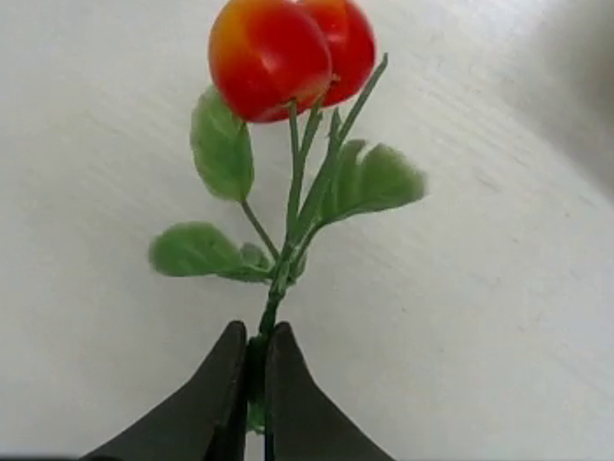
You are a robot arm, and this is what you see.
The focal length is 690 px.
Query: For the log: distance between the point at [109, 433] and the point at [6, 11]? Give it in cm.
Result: roughly 16.8 centimeters
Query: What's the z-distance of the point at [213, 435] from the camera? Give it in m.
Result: roughly 0.084 meters
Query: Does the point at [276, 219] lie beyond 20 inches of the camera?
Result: no
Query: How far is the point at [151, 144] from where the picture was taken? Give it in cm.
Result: roughly 25.1 centimeters
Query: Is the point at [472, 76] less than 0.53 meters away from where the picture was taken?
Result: yes
